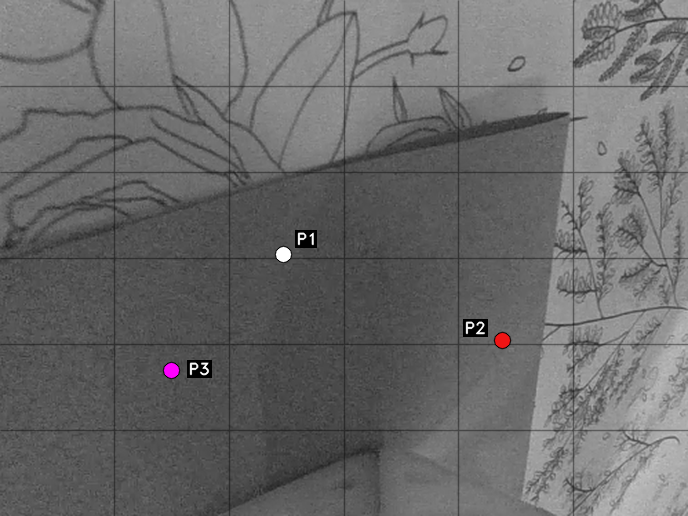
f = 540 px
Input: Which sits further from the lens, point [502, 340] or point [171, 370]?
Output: point [502, 340]
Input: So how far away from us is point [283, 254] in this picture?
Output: approximately 2.6 inches
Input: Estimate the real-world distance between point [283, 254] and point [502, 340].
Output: approximately 2.1 inches
